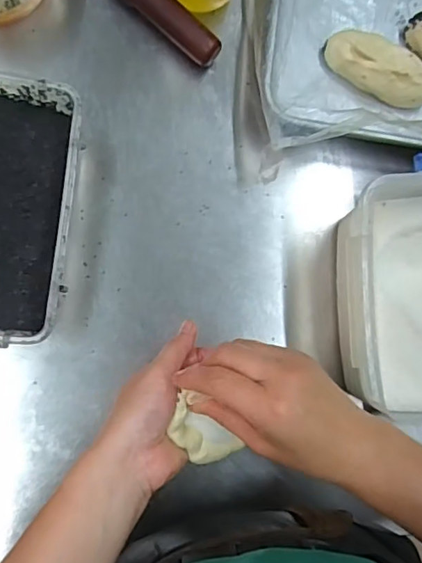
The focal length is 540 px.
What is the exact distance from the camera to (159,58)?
0.516 metres

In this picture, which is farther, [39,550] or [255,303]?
[255,303]

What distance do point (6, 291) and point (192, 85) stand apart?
259 mm

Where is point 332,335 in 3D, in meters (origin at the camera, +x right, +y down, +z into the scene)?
(0.117, 0.052, 0.518)

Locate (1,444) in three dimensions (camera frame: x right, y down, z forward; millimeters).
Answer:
(-183, 142, 466)

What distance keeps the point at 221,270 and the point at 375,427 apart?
20.8cm

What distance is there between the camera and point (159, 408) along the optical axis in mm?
372

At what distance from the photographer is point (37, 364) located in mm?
479

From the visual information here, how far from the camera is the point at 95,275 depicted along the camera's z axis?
1.608ft

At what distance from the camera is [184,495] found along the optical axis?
48.4cm

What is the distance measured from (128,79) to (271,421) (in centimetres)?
35.2

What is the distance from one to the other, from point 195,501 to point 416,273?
285mm

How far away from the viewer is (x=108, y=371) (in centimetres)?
48.4

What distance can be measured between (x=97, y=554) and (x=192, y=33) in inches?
16.96

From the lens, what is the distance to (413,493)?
33.8 centimetres

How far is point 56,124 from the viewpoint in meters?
0.460

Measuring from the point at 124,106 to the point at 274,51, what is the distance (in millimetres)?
147

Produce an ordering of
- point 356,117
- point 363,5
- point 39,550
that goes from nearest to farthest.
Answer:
1. point 39,550
2. point 356,117
3. point 363,5

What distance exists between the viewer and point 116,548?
13.60 inches

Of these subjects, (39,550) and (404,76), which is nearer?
(39,550)

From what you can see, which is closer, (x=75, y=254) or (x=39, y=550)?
(x=39, y=550)

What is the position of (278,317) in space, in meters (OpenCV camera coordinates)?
(0.063, 0.034, 0.501)

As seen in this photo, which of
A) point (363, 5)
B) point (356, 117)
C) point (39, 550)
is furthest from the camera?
point (363, 5)
